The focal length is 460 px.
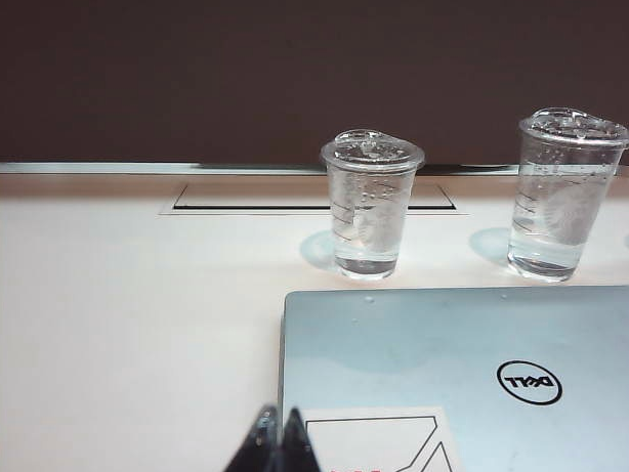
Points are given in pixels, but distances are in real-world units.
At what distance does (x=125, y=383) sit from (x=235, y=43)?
1.567 feet

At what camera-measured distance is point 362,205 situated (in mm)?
419

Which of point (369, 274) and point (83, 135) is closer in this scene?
point (369, 274)

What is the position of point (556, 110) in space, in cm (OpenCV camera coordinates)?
(24.0, -12.5, 45.7)

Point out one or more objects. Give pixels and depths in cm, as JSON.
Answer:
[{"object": "coffee cup", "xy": [370, 210], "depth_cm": 42.1}, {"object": "laptop", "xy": [453, 348], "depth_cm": 33.7}]

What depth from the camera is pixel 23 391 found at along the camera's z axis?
1.066 feet

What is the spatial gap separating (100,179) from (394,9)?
0.49m

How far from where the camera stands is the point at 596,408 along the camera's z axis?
28.8cm

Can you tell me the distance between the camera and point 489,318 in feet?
1.21

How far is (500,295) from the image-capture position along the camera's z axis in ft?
1.31

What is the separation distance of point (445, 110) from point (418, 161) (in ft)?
1.04

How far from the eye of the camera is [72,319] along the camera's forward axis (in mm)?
399

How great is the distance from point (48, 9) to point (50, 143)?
0.19 metres

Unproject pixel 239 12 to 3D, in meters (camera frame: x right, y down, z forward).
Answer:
(-0.099, -0.294, 0.619)

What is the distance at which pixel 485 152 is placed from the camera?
2.390 feet

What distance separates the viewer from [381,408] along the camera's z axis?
11.31 inches

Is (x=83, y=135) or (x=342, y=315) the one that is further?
(x=83, y=135)

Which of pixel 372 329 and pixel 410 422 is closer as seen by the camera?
pixel 410 422
